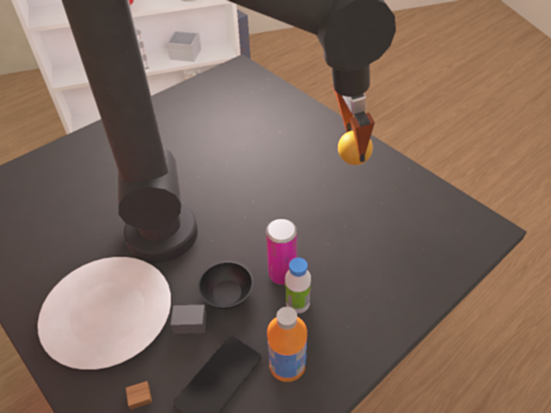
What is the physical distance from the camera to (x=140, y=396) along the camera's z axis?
812 mm

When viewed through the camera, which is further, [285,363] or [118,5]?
[285,363]

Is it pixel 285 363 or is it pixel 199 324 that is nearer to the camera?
pixel 285 363

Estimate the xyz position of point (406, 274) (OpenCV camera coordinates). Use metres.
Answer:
(0.252, 0.132, 0.973)

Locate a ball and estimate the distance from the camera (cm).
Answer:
(351, 150), 96.0 cm

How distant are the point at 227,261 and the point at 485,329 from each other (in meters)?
1.350

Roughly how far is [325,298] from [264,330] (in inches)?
5.10

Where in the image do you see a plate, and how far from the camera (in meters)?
[104,313], 0.929 meters

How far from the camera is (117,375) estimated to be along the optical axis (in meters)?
0.853

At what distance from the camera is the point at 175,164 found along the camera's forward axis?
976 mm

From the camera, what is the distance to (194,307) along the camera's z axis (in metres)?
0.900

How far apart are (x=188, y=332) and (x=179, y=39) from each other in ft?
5.583

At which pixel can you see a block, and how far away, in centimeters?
(139, 395), 81.3 centimeters

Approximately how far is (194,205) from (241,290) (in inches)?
9.83

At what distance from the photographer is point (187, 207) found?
3.470ft

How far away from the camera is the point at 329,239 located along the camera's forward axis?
3.400 feet

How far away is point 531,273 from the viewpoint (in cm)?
208.4

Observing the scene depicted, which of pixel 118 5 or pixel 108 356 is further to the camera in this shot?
pixel 108 356

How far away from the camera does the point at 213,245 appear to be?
103.3 centimetres

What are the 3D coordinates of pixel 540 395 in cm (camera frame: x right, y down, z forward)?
(91.8, 65.6, 173.9)
